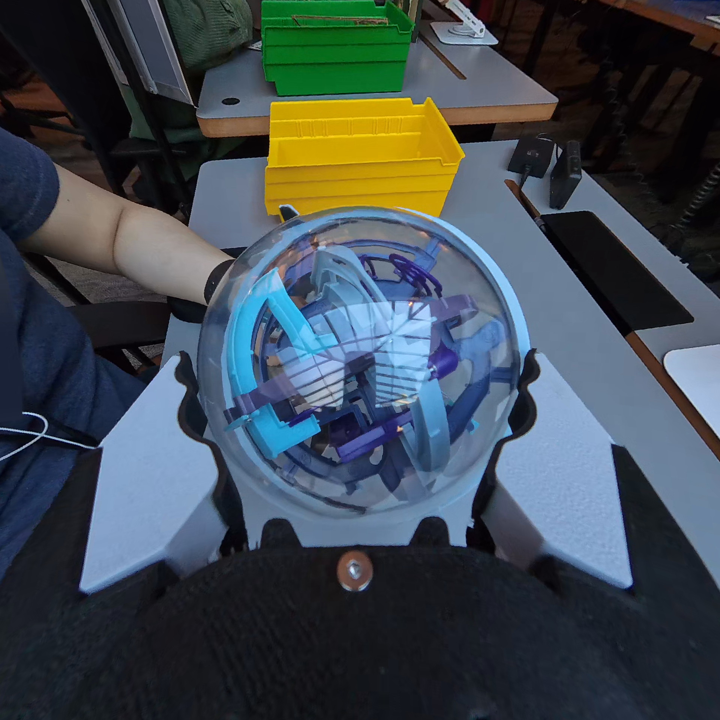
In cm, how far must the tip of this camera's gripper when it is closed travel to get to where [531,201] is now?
57.5

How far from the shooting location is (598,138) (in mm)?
2018

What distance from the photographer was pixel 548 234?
0.52 meters

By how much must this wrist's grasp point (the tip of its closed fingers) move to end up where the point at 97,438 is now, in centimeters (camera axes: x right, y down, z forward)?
(-26.1, 9.2, 14.8)

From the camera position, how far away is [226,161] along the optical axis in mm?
611

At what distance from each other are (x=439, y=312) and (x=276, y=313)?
0.07 meters

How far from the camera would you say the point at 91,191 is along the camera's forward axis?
350 millimetres

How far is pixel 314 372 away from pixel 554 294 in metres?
0.44

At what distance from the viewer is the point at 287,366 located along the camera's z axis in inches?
4.83

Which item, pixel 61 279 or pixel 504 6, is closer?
pixel 61 279

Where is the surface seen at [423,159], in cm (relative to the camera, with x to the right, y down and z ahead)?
(9.0, -28.1, 42.4)

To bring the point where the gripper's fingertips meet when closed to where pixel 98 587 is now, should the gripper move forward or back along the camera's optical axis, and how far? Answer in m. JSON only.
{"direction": "back", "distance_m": 0.101}

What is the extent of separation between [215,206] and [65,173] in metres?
0.22

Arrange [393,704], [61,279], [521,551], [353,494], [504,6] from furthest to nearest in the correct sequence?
[504,6] > [61,279] > [353,494] > [521,551] > [393,704]

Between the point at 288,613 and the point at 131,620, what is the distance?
0.03m

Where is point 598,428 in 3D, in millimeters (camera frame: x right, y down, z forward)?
(65, 19, 83)

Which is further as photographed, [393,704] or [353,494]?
[353,494]

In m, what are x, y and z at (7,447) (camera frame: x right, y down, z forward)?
(-0.272, 0.067, 0.233)

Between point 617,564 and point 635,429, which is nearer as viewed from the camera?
point 617,564

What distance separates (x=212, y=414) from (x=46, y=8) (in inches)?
57.07

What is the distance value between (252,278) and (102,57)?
4.838 ft

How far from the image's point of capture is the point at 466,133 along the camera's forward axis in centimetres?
74.2

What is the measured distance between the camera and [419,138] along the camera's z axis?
0.58 metres

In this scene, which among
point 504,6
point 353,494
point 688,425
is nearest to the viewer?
point 353,494

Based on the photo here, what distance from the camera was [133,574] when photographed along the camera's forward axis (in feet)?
0.18

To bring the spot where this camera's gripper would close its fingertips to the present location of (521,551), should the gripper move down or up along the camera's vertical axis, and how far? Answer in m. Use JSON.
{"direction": "down", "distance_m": 0.052}

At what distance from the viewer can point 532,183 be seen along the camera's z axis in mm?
585
